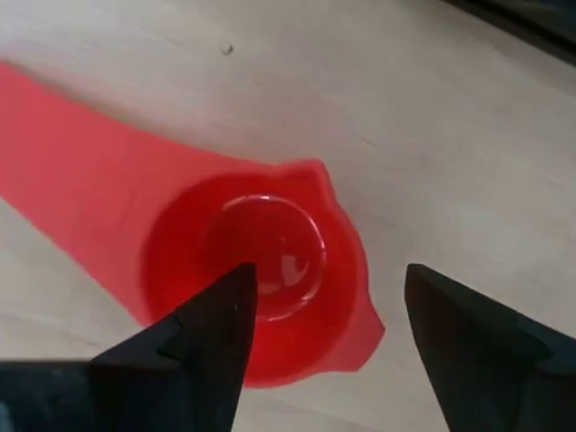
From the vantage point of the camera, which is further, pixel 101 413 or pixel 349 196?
pixel 349 196

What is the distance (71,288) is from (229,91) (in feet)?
0.273

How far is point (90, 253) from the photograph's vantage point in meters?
0.111

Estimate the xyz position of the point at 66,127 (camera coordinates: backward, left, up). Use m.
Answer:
(-0.110, 0.062, 0.025)

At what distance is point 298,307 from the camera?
12.3 centimetres

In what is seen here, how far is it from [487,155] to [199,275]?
9.9cm

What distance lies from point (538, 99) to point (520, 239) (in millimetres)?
46

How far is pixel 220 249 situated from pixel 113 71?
0.202 feet

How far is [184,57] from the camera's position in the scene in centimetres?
11.6

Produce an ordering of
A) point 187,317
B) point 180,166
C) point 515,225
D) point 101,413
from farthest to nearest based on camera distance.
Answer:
point 515,225, point 180,166, point 187,317, point 101,413

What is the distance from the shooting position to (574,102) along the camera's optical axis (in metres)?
0.121

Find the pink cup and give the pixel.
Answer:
(259, 270)

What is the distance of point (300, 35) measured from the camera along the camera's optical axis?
0.374 ft

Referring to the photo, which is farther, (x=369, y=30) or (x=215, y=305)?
(x=369, y=30)

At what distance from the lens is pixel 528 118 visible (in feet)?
0.401

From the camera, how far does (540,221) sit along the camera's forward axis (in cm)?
13.0

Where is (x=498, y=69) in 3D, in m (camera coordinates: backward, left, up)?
(-0.118, -0.065, 0.046)

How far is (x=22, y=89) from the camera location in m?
0.111
